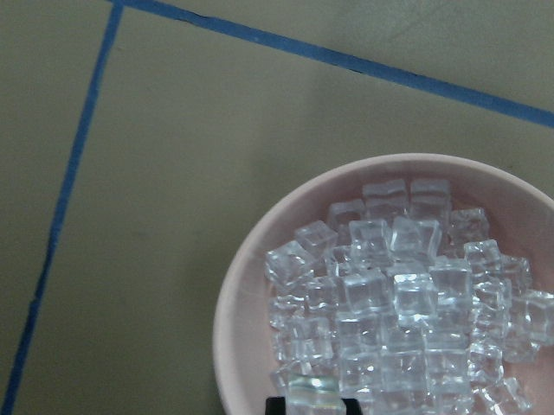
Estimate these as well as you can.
would the ice near (385, 198) be more than 0.046 meters across
Return a boolean. false
